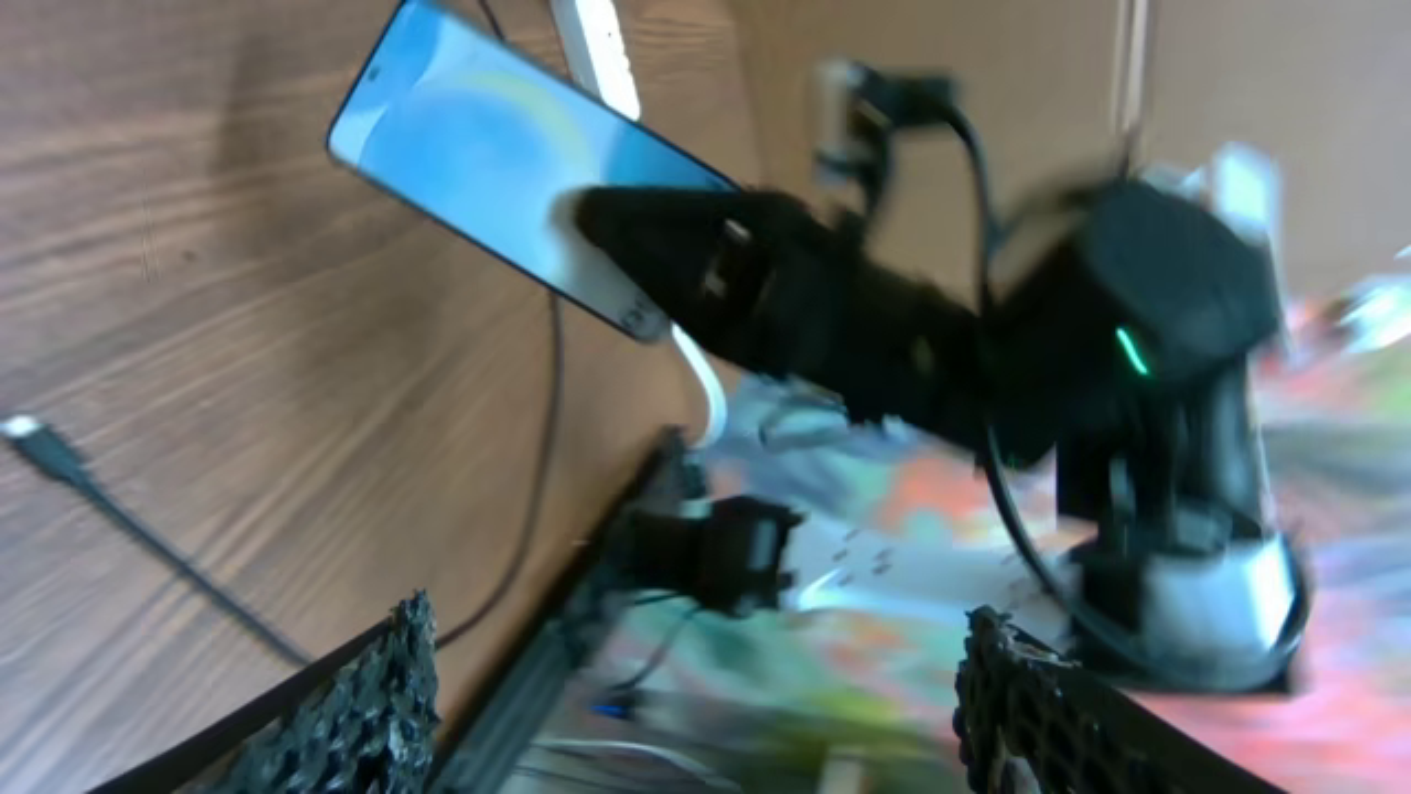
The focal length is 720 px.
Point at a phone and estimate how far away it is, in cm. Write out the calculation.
Pixel: (481, 140)
Endpoints: (484, 249), (579, 90)
Size in pixels = √((579 - 484)² + (249 - 90)²) = 185 px
Real size ≈ 7.3 cm
Distance = focal length × real size / size in pixels = 720 × 7.3 / 185 = 28.4 cm
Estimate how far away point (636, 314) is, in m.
0.289
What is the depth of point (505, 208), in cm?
28.3
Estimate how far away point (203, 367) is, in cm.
31.5
